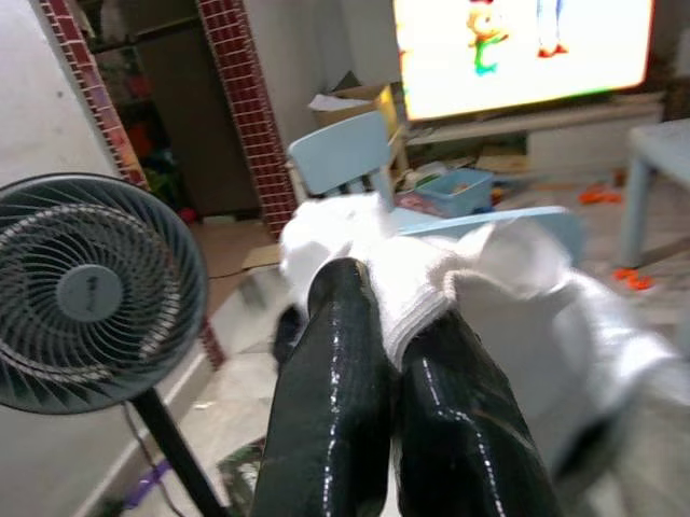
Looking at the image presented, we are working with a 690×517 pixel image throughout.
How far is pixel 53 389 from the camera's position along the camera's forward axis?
46.6cm

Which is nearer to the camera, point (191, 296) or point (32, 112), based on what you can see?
point (191, 296)

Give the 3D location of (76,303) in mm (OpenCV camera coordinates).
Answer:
(-301, 47, 468)

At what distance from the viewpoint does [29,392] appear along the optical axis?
452 mm

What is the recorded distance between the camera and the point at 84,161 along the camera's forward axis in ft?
3.489

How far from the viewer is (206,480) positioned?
29.16 inches

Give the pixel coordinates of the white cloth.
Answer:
(431, 264)

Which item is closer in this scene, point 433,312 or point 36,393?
point 433,312

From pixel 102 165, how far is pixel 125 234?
2.420 ft

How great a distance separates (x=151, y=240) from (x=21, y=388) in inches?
8.04

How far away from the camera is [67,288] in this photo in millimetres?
460

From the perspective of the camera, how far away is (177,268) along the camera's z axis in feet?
1.778

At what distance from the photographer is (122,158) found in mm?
1141

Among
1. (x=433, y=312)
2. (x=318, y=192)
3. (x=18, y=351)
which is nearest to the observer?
(x=433, y=312)

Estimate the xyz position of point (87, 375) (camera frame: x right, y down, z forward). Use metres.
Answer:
(-0.302, 0.132, 0.490)

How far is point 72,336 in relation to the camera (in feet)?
1.561

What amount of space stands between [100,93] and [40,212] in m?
0.783

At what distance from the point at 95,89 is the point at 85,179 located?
770 mm
